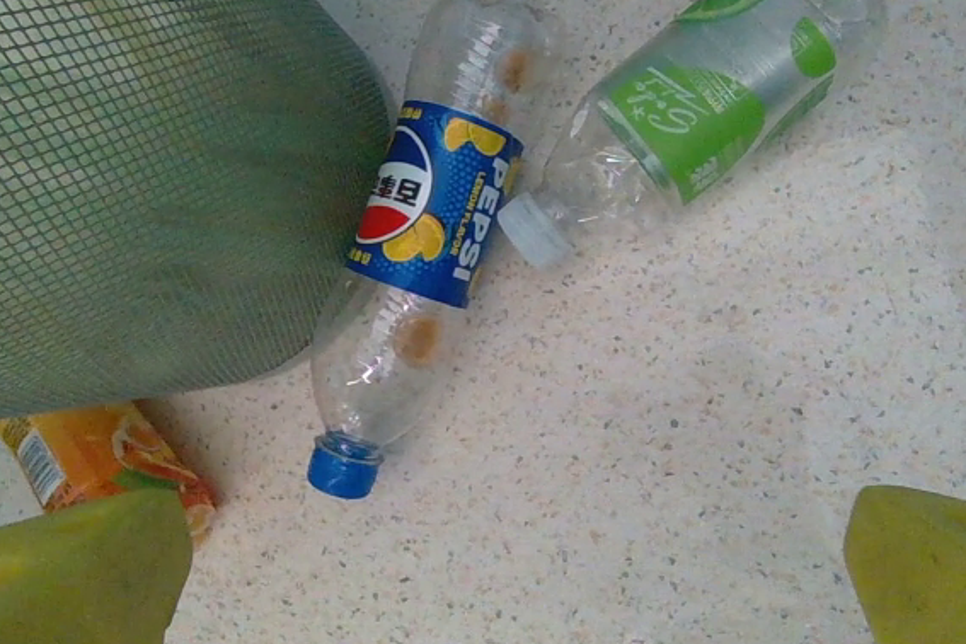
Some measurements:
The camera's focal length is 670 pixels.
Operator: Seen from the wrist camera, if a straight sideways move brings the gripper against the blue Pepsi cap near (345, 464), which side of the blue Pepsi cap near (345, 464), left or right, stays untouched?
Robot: left
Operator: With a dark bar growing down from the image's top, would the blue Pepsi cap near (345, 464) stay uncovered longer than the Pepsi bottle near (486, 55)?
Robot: yes
